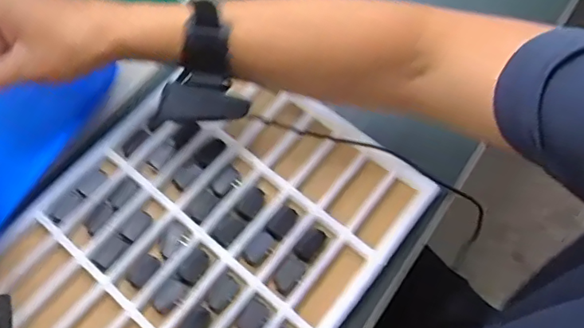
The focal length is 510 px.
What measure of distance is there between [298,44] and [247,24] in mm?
40

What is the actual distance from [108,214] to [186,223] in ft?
0.228

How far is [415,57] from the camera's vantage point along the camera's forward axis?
365 mm

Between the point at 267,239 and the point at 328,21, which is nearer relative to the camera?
the point at 328,21

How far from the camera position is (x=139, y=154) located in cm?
45.4

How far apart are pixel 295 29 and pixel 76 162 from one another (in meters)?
0.235

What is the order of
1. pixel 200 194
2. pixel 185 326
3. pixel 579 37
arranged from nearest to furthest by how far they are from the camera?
pixel 579 37, pixel 185 326, pixel 200 194

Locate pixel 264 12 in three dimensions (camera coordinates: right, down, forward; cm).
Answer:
(-2.1, -11.1, 36.5)

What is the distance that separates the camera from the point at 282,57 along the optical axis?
38.4cm

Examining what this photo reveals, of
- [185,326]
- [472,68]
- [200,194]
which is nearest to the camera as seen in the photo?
[472,68]

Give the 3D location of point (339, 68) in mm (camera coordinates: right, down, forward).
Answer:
(34, -72, 384)

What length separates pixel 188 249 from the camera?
0.417 meters

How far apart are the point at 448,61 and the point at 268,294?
21.9 centimetres

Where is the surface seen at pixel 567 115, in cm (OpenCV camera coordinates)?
(14.9, -2.8, 30.7)

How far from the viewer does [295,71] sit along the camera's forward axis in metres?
0.391

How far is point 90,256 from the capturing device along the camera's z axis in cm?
40.3

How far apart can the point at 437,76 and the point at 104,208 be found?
0.285 metres

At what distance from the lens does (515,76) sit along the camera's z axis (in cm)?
31.8

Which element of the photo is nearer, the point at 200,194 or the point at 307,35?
the point at 307,35

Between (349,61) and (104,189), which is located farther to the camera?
(104,189)

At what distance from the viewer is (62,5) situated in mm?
348

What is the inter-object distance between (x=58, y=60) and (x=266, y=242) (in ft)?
0.728

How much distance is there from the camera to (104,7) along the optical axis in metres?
0.362
